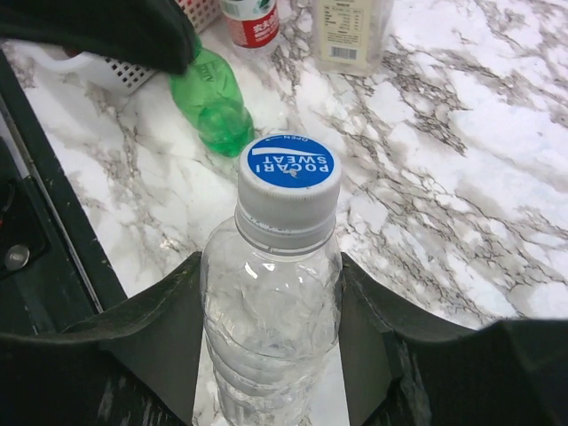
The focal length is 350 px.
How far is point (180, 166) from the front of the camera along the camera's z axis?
40.8 centimetres

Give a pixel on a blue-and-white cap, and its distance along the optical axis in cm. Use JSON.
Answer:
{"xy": [288, 173], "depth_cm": 9.2}

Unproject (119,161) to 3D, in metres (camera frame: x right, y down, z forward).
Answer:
(-0.203, -0.064, 0.422)

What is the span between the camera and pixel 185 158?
410mm

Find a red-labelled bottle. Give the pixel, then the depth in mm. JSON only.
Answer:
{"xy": [251, 22], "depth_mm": 382}

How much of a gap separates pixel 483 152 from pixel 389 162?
0.320 feet

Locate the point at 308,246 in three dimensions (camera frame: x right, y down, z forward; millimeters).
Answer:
(7, 10, 106)

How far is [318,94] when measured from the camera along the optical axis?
0.41m

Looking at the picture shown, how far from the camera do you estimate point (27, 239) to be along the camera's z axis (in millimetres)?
402

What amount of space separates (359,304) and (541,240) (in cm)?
32.3

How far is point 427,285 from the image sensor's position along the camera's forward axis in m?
0.33

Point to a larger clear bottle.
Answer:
[271, 311]

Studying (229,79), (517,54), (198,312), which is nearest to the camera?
(198,312)

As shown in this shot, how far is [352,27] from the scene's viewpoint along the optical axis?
34.3 cm

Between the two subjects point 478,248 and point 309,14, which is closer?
point 478,248

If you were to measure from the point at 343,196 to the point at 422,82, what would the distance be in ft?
0.54

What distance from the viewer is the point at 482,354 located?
1.69 inches

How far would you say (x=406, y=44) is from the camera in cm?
41.7

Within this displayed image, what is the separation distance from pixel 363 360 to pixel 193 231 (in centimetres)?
31.2

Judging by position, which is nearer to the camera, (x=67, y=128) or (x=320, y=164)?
(x=320, y=164)
